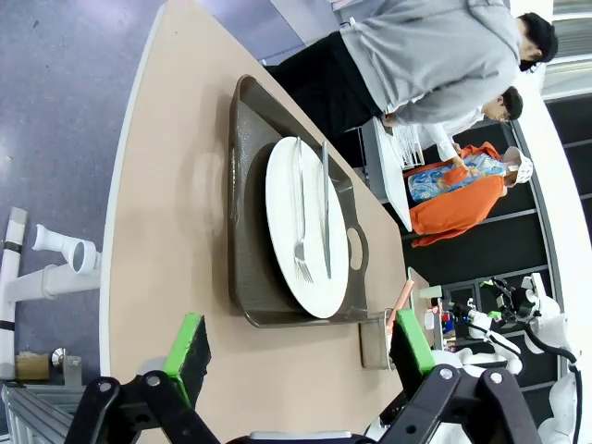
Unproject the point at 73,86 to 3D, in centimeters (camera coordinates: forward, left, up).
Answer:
(100.3, 84.7, 53.6)

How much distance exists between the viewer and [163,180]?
26.6 cm

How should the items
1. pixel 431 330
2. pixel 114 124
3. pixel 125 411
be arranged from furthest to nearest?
pixel 431 330, pixel 114 124, pixel 125 411

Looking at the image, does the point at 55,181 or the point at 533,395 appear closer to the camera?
the point at 55,181

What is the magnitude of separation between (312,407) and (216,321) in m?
0.219

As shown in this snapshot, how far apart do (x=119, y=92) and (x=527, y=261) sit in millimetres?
5180

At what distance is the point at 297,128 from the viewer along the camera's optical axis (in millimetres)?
477

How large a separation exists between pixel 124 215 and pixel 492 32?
3.943 ft

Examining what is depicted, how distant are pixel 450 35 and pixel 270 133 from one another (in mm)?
868

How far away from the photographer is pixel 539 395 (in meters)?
3.420

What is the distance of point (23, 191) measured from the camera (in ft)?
2.688

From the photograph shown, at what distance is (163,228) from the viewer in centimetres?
25.8

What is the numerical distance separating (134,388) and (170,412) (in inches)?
0.77

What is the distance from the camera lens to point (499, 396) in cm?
8.0

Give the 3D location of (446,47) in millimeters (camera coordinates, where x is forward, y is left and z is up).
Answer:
(921, -498, 593)

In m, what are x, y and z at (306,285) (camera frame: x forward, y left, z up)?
(0.420, -0.014, -0.074)

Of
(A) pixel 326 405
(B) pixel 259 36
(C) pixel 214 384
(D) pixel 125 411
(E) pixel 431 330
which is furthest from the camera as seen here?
(E) pixel 431 330

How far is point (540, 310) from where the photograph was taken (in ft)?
2.483

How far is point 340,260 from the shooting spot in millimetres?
552

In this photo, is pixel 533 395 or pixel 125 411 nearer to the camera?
pixel 125 411

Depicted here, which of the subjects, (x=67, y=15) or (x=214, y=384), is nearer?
(x=214, y=384)

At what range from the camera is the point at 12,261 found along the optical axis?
2.452ft

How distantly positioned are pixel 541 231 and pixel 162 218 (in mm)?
5310
